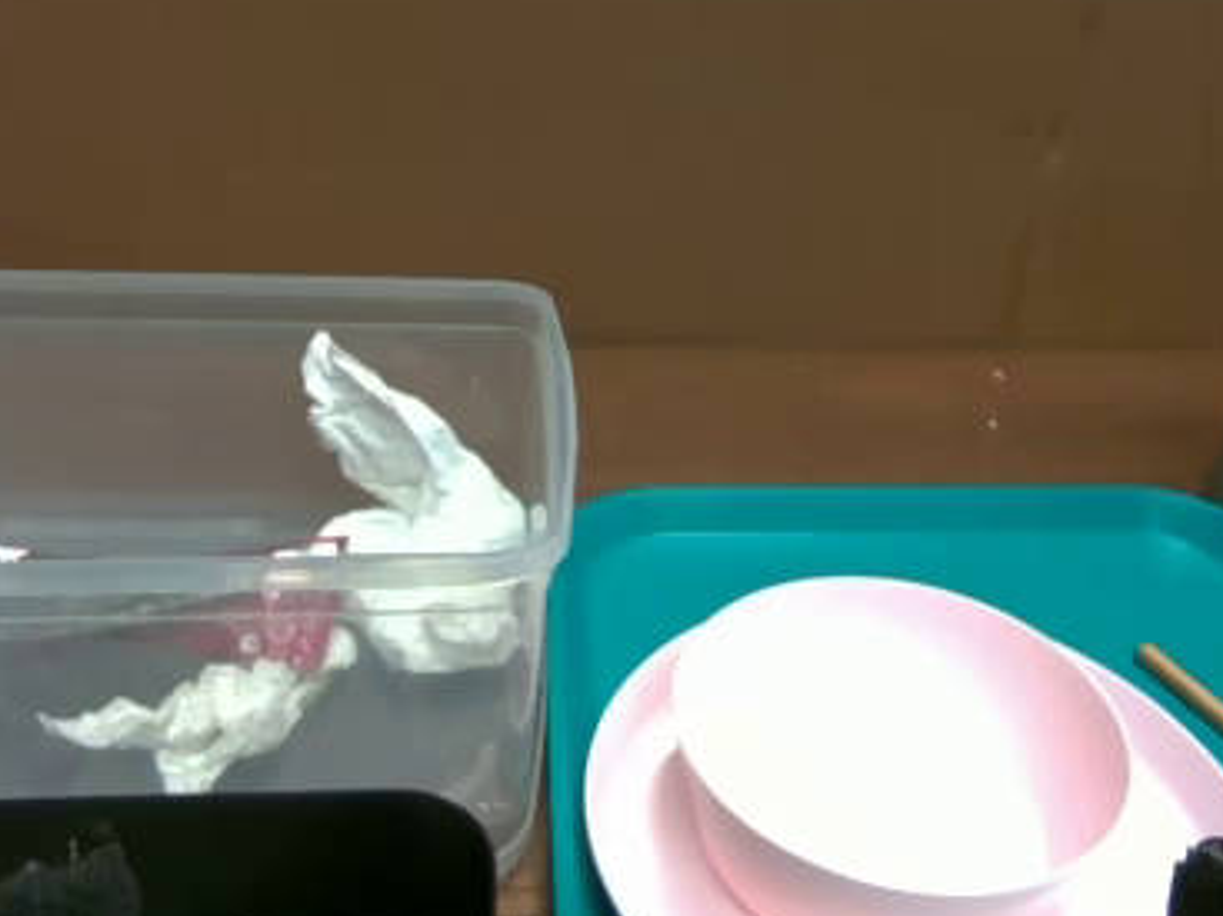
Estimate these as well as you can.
The smaller pink dish located at (901, 741) width in mm?

113 millimeters

How far back from the lens is the smaller pink dish located at (901, 741) in mm?

316 millimeters

